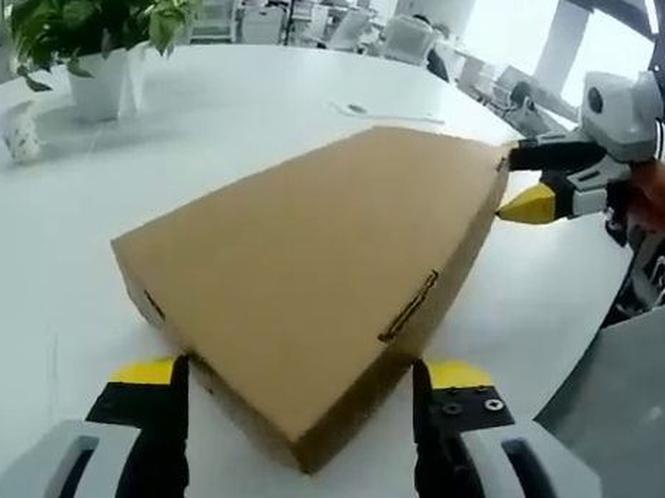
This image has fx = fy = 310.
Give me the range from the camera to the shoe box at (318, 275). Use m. 0.117m
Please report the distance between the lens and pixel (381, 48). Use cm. 252.5cm
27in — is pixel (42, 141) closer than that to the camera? yes
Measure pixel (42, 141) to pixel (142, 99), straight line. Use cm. 21.4cm
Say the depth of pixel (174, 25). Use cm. 31.9cm
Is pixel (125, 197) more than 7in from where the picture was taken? yes
